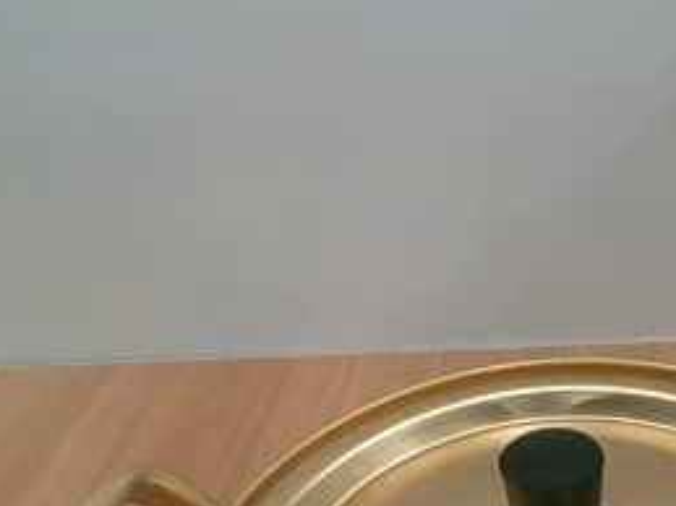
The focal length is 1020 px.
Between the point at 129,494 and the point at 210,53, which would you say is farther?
the point at 210,53

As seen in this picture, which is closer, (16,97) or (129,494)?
(129,494)

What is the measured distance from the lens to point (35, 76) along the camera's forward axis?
1.409 feet

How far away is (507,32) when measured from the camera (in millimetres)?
383

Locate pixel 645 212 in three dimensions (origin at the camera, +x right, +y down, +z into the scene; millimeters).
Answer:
(125, -17, 403)

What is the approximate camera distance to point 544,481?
7.67 inches

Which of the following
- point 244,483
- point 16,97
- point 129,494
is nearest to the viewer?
point 129,494

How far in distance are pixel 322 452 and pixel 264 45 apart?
0.625 ft

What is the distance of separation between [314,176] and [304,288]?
0.178 ft

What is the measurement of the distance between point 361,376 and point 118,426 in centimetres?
9.9

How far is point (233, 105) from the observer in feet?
1.374

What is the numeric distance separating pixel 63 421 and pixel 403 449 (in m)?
0.218

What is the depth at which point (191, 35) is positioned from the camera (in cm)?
40.9

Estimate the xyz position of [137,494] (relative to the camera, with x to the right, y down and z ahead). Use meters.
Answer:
(-0.046, 0.057, 0.248)

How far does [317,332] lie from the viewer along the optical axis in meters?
0.462

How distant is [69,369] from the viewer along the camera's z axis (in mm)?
487

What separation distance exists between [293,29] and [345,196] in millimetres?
70

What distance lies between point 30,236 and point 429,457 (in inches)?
10.06

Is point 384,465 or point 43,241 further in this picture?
point 43,241

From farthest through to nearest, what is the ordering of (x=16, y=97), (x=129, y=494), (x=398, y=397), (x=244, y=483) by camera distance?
(x=16, y=97)
(x=244, y=483)
(x=398, y=397)
(x=129, y=494)

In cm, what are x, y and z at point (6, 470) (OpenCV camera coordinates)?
(-12.6, 8.5, 42.0)

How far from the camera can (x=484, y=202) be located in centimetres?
41.6

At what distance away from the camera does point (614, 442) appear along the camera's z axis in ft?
0.848
